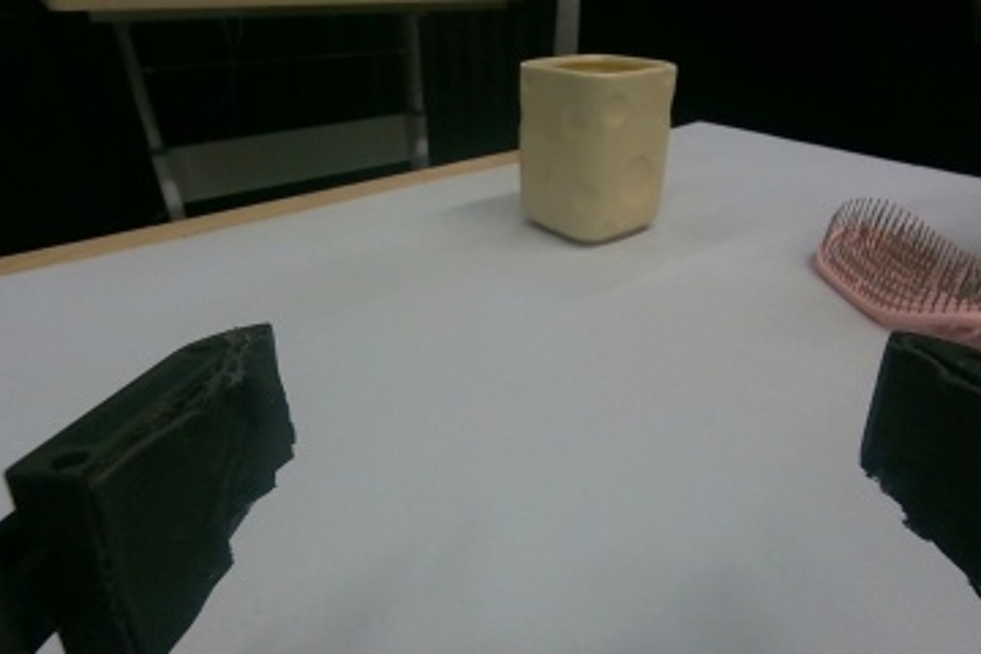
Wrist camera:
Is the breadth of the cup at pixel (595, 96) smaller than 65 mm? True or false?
False
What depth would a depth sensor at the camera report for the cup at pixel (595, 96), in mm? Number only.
349
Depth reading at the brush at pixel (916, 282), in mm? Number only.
341
